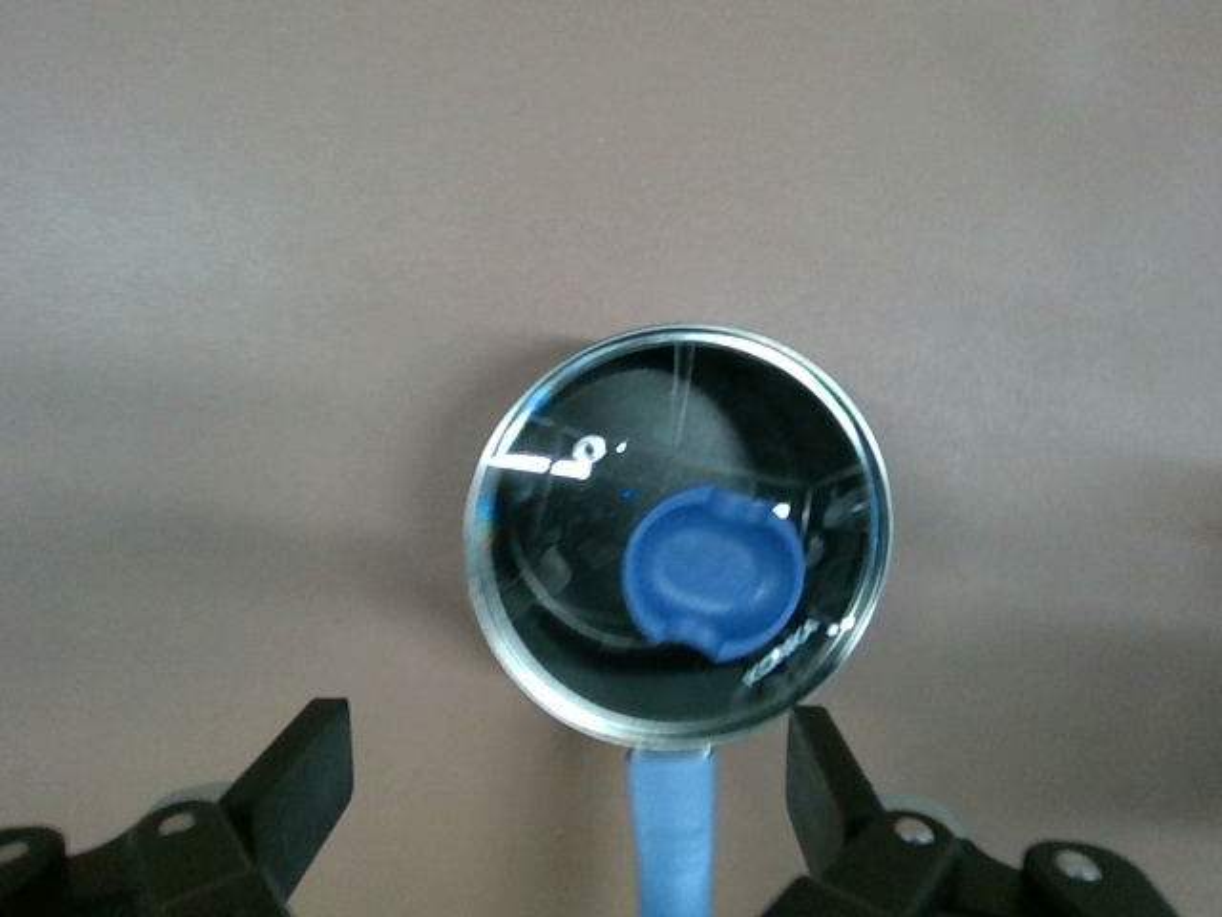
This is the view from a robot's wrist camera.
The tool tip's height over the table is 0.213 m.
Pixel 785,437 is 0.037 m above the table.
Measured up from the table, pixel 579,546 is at 0.040 m.
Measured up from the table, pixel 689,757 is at 0.076 m.
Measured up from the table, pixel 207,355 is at 0.000 m.
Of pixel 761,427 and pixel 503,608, pixel 503,608 is higher.
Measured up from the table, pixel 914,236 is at 0.000 m.
